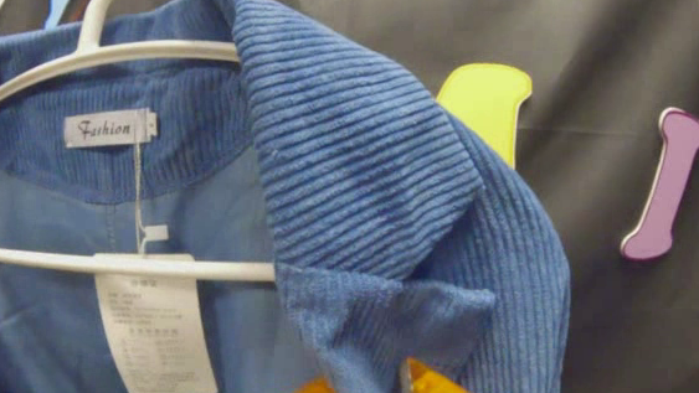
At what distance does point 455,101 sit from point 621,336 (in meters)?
0.533

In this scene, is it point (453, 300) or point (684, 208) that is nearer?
point (453, 300)

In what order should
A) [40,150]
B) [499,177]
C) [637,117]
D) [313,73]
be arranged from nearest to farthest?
1. [313,73]
2. [499,177]
3. [40,150]
4. [637,117]

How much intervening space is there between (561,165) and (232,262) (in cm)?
51.9

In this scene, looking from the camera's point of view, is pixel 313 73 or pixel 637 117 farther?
pixel 637 117

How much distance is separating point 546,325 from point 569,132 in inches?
19.77

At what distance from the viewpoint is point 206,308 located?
155mm

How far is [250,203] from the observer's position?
0.146m

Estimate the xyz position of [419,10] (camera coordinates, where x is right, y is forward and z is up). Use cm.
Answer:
(10.3, 55.2, 32.9)

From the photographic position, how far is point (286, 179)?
0.099 meters

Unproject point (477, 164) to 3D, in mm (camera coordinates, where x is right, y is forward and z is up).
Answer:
(42, 125, 12)

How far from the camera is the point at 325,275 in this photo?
0.103m

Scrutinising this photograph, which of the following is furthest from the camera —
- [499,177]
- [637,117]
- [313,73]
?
[637,117]

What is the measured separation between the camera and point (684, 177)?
491mm

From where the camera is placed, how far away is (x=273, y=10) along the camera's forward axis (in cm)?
10.6

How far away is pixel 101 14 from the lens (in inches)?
5.11

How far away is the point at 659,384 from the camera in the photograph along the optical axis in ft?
1.699

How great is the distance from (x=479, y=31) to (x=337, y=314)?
0.577 metres

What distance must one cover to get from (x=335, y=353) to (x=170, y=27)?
0.478 ft

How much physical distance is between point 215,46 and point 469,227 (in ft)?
0.373

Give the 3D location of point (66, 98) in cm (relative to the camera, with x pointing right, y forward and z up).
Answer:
(-12.9, 14.3, 5.1)

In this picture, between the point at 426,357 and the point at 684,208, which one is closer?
the point at 426,357

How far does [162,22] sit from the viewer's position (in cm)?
13.5
